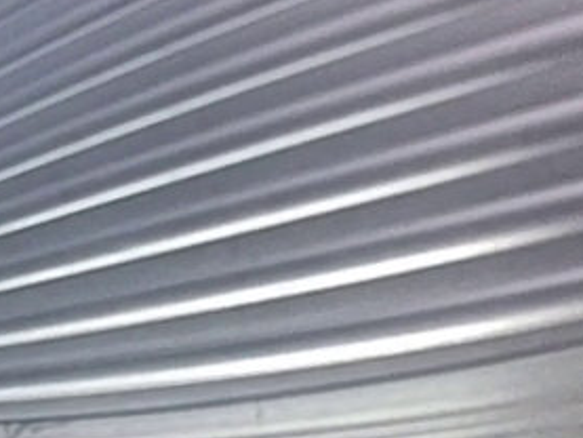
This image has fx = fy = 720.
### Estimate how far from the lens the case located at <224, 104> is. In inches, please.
That's 2.0 in.

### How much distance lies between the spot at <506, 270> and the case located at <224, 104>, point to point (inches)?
About 0.9 in, straight-line.

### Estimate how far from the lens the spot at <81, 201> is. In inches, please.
Looks like 2.2 in.

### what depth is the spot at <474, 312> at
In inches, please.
About 1.7 in from the camera.

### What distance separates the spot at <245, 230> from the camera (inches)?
The spot at <245, 230> sits about 2.0 in away.

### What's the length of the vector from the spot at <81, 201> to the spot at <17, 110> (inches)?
roughly 0.5 in

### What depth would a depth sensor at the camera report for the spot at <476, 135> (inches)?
Looks like 1.7 in.

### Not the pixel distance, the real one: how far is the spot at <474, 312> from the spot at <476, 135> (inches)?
Around 0.4 in, point to point.

